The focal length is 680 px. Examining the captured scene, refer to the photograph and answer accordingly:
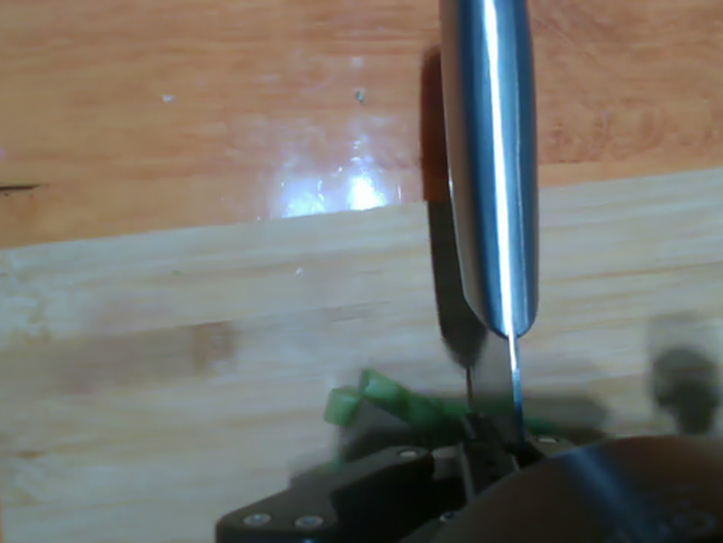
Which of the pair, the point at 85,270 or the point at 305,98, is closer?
the point at 85,270

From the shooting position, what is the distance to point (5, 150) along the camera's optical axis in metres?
0.274

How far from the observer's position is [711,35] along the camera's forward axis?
0.277m

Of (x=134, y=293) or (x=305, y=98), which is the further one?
(x=305, y=98)

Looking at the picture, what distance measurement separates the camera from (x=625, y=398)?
252 millimetres

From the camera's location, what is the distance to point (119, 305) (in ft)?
0.829

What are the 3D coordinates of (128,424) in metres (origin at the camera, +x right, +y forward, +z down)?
(-0.085, 0.250, 0.056)

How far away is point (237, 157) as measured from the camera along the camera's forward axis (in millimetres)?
274

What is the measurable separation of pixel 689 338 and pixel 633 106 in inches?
3.75

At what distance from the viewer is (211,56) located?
0.277 metres

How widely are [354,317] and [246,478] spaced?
0.231 ft

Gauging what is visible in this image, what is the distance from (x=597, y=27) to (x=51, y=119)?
8.77 inches

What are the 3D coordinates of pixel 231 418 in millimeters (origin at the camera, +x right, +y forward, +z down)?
(-48, 250, 54)

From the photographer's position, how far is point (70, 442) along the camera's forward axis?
0.250m

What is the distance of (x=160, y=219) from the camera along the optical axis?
27.2 cm

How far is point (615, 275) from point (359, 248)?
9.7 cm

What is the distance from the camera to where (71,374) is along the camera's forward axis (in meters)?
0.251

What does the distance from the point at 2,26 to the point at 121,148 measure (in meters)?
0.069

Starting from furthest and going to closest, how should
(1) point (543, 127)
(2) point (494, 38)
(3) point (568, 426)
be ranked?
(1) point (543, 127) → (3) point (568, 426) → (2) point (494, 38)

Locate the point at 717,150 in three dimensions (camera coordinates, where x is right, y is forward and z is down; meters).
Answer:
(0.144, 0.274, -0.049)

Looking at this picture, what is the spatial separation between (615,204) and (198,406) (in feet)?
0.568

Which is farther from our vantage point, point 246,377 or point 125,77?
point 125,77

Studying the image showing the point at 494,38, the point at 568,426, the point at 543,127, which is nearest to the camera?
the point at 494,38
